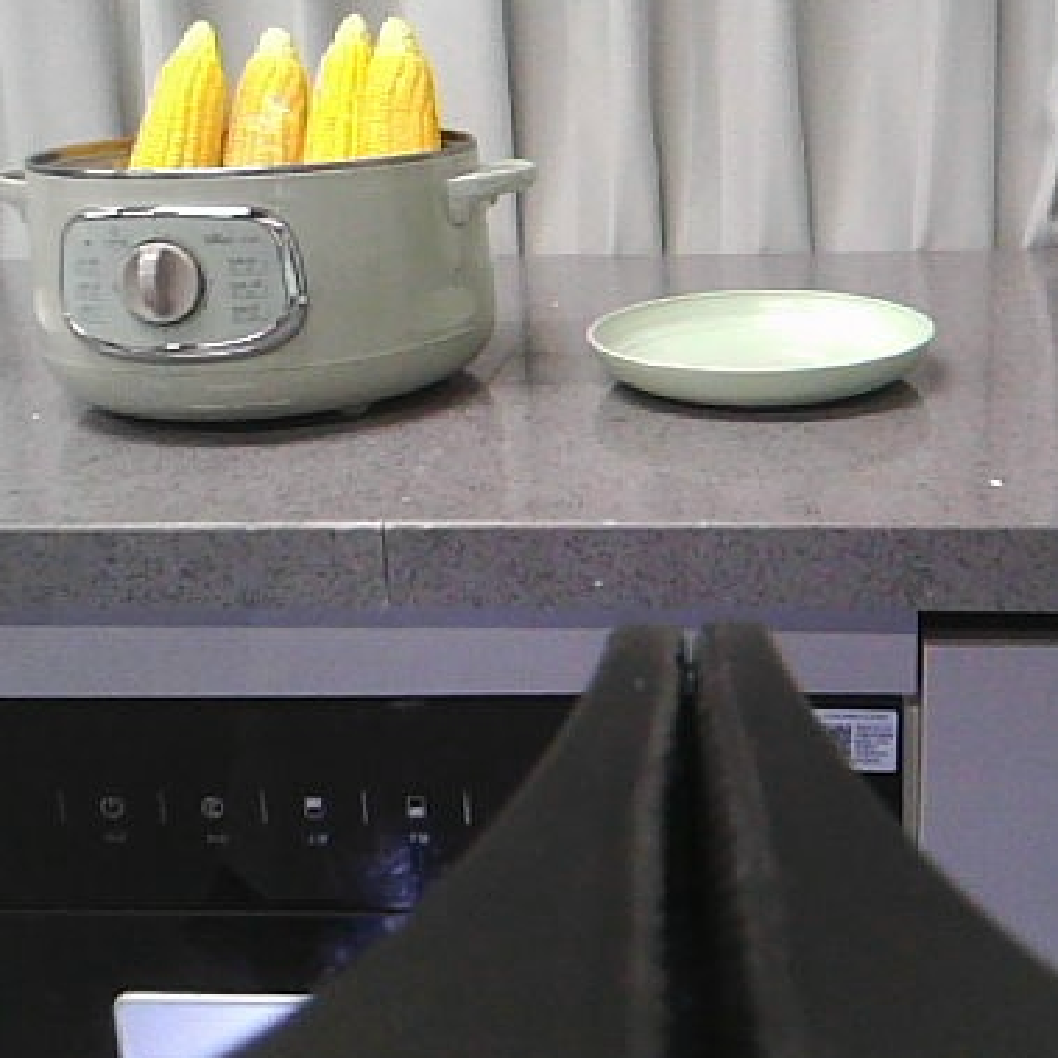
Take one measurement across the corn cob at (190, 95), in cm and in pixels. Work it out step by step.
Real size ≈ 4.0 cm
Edges: (151, 93), (223, 98)
Size in the image = √((223 - 151)² + (98 - 93)²) = 72 px
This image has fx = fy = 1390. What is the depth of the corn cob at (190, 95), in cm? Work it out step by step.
Depth = focal length × real size / size in the image = 1390 × 4.0 / 72 = 77.2 cm
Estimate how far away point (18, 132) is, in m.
1.185
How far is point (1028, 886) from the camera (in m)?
0.618
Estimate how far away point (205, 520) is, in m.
0.592
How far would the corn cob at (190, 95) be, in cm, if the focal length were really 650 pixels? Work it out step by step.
Depth = focal length × real size / size in the image = 650 × 4.0 / 72 = 36.1 cm
